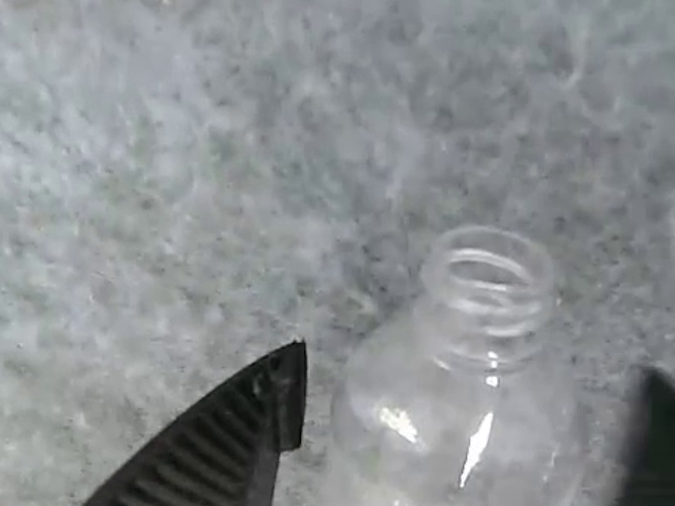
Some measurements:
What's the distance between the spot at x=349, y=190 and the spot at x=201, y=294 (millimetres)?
36 mm or so.

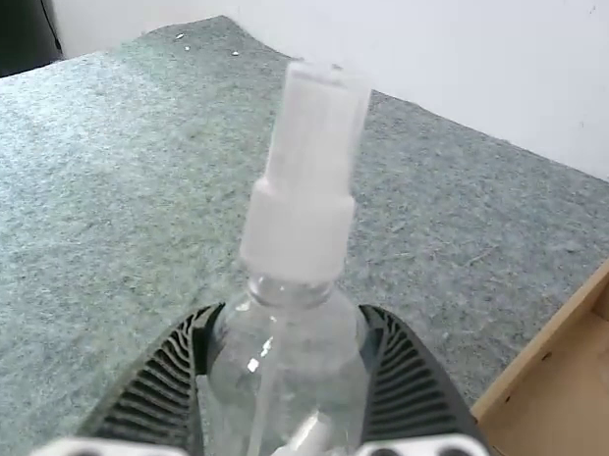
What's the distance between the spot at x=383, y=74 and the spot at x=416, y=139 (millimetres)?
119 mm or so.

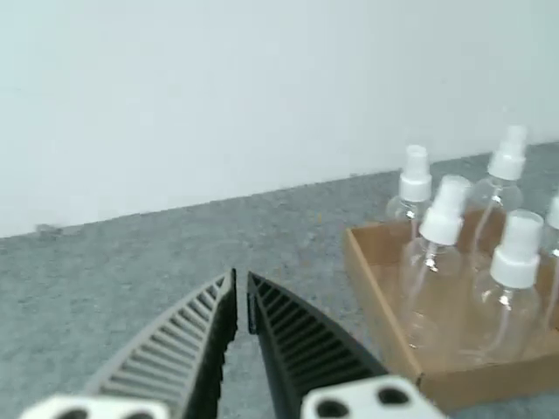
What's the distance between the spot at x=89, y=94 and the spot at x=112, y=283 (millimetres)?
203 mm or so.

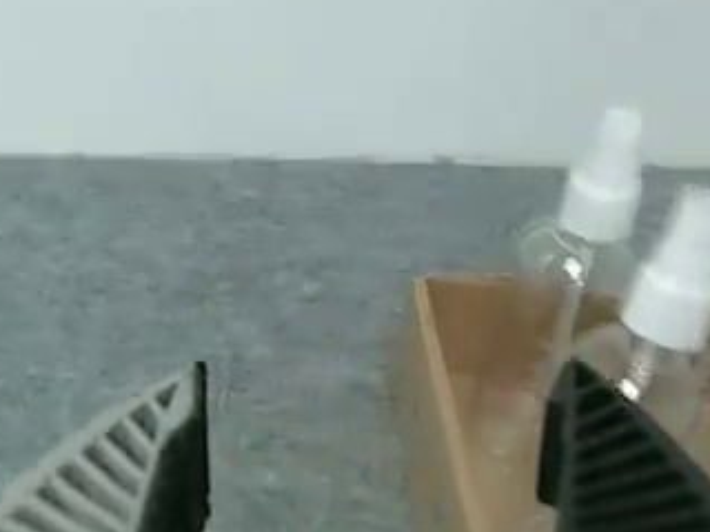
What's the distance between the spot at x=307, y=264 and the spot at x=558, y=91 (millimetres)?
184 mm or so.

